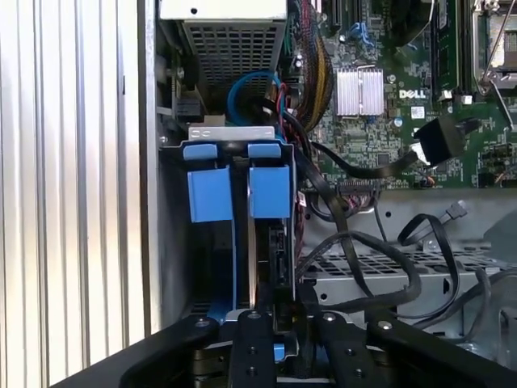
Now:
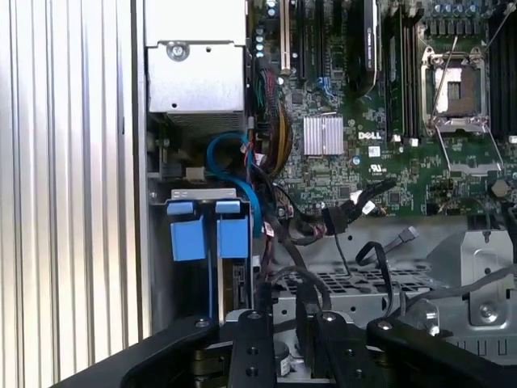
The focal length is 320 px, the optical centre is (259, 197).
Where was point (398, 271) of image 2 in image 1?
hidden
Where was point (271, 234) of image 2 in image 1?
[304, 204]
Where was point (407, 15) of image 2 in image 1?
out of view
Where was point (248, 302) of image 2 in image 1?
[289, 278]
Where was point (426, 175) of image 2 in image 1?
[477, 141]
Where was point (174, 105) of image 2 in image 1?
[193, 10]
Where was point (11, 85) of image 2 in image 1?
out of view
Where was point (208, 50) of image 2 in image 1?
out of view
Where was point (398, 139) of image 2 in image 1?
[449, 96]
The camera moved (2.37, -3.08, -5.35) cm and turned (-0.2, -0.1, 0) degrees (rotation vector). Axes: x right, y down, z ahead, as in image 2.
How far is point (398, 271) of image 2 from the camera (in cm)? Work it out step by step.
In image 1: hidden, so can't triangulate
Depth ~ 36.3 cm
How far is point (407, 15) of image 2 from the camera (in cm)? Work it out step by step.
In image 1: out of view, so can't triangulate
Depth ~ 34.2 cm
